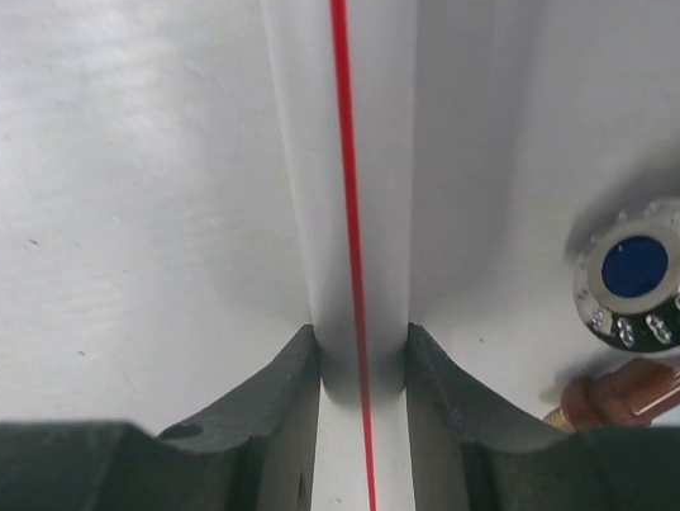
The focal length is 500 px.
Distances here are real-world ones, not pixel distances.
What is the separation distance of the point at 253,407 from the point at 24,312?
99mm

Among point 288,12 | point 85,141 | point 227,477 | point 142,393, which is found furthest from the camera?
point 142,393

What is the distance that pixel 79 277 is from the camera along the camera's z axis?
0.14 metres

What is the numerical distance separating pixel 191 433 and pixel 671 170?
0.12 meters

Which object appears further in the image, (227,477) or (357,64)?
(357,64)

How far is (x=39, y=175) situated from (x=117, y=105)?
0.03 meters

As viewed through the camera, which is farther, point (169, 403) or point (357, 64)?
point (169, 403)

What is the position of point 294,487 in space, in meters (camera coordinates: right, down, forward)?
(-0.008, 0.039, 0.083)

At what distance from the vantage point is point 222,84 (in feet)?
0.35

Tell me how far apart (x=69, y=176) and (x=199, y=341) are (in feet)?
0.20

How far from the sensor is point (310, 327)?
0.14 metres

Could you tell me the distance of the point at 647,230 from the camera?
11.3 cm

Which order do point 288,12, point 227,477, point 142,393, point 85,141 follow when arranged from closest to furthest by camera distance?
point 227,477 < point 288,12 < point 85,141 < point 142,393

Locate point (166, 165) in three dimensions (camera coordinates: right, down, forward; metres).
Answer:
(-0.040, -0.021, 0.117)

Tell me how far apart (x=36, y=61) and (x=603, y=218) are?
13.7 cm

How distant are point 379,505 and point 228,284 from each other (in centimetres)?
13.9

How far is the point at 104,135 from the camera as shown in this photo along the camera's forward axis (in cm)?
11.2

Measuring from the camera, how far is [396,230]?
4.91 inches

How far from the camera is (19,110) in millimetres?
108

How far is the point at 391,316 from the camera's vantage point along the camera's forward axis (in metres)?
0.14

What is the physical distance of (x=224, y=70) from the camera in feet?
0.34

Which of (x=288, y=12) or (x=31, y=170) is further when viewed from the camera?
(x=31, y=170)

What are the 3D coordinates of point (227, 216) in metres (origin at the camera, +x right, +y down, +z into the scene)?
(-0.028, -0.010, 0.126)
